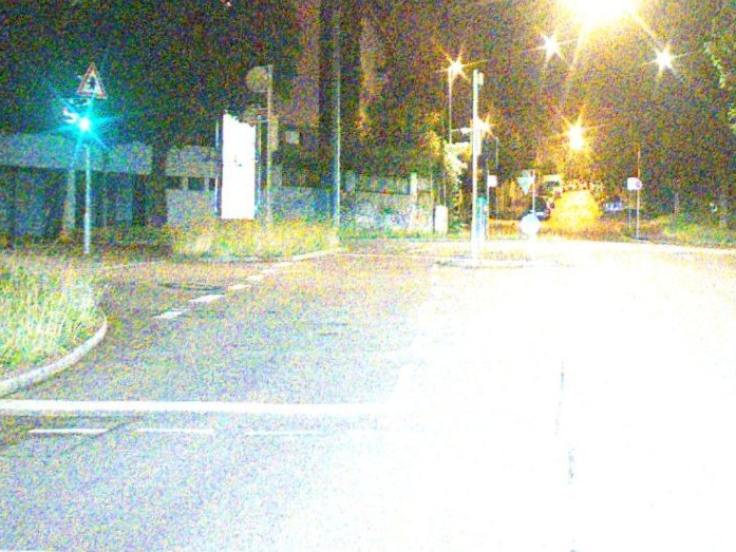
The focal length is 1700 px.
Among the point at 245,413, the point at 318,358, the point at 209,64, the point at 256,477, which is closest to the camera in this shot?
the point at 256,477

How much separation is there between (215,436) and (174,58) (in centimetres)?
3840

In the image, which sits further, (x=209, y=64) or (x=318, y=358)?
(x=209, y=64)

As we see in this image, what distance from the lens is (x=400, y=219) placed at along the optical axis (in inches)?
2853

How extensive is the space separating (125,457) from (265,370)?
5064mm

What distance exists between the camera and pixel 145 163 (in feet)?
208

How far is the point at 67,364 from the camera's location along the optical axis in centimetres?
1567

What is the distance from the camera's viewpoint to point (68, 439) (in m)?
11.5

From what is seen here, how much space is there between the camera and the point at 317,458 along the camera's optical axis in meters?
10.3

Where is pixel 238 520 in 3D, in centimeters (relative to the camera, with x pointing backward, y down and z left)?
(-848, 112, 61)

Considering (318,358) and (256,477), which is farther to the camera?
(318,358)

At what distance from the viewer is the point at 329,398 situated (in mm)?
13578

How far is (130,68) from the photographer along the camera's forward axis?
160 ft

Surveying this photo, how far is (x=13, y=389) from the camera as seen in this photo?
45.3 ft

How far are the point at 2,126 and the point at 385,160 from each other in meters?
24.5

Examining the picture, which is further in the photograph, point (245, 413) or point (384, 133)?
point (384, 133)

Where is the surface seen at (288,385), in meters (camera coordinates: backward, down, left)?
(-14.54, 0.87, 0.64)

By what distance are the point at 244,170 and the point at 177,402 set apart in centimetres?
4510

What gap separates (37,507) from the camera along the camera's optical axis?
29.5 feet

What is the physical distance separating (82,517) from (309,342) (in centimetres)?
997

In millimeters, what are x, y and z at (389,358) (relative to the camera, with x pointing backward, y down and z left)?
(-16803, 764, -212)

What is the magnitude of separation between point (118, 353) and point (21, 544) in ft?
31.0

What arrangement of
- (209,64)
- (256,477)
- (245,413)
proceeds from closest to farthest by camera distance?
(256,477)
(245,413)
(209,64)
